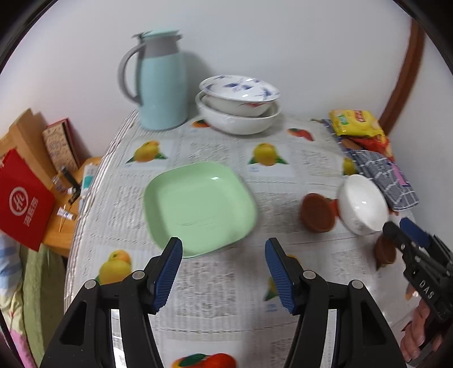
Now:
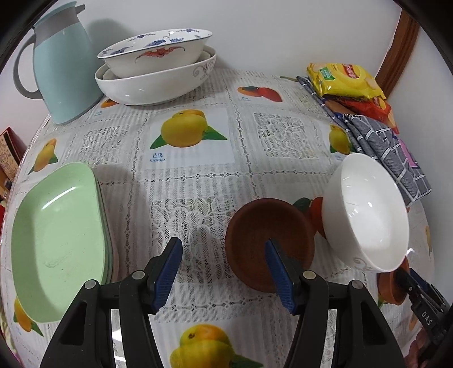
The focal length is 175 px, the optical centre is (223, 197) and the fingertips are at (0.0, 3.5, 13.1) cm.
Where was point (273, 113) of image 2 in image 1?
[310, 149]
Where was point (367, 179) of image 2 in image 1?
[362, 189]
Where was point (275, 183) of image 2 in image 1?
[315, 189]
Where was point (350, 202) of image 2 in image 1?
[354, 202]
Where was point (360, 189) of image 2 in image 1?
[359, 195]
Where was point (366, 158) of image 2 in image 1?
[362, 177]
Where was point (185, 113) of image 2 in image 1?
[264, 145]
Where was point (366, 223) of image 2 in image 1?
[364, 212]
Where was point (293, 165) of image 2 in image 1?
[323, 180]
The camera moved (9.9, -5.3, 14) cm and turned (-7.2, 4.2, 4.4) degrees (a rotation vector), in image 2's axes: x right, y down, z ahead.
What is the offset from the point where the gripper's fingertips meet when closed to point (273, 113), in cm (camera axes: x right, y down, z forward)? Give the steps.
Match in image 1: (310, 149)
Lens distortion: too large to triangulate
Depth by eye ~ 23.1 cm
Right of the camera ~ 7.4 cm
Down from the camera ~ -12.5 cm
Offset = (right, down, depth) - fingertips = (7.4, -12.5, 23.1) - (0.0, 3.5, 13.1) = (7.4, -16.0, 10.0) cm
If I closed now, would that point be between the fingertips? no
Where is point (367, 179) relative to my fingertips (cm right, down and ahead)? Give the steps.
Match in image 1: (362, 189)
Lens distortion: too large to triangulate
Depth by eye ~ 14.6 cm
Right of the camera ~ 16.2 cm
Down from the camera ~ -2.0 cm
Offset = (right, down, depth) - fingertips = (16.2, -2.0, 14.6) - (0.0, 3.5, 13.1) = (16.2, -5.5, 1.5) cm
If I closed now, would that point be between the fingertips? no
